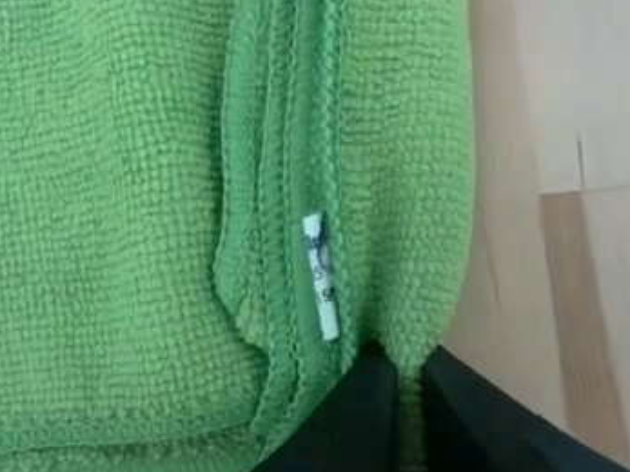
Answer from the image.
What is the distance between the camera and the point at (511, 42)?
12.3 cm
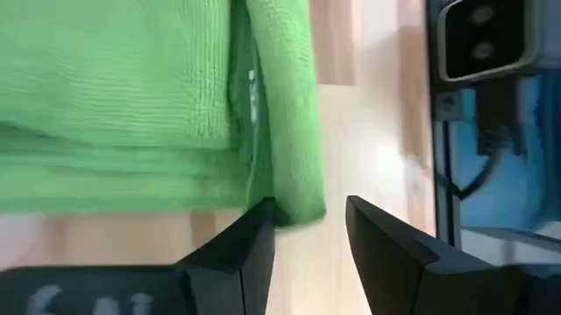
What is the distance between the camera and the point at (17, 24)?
9.0 cm
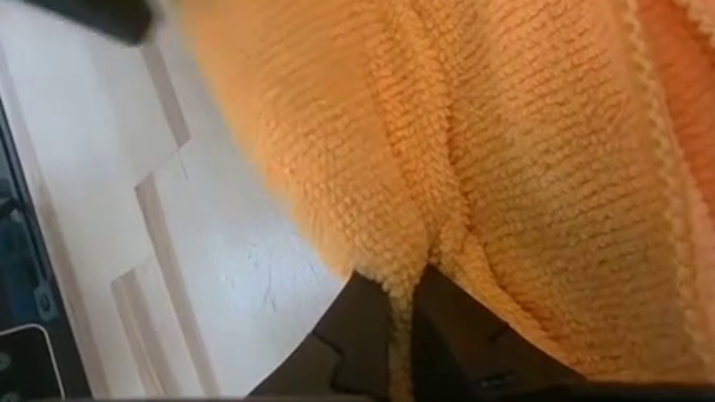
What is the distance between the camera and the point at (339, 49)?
9.9 cm
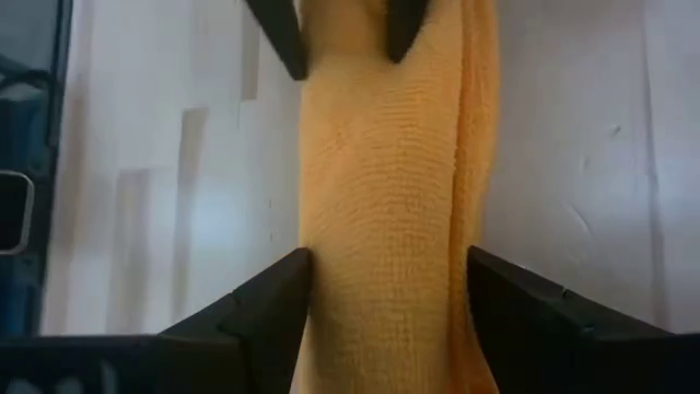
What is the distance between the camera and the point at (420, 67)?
10.2 cm
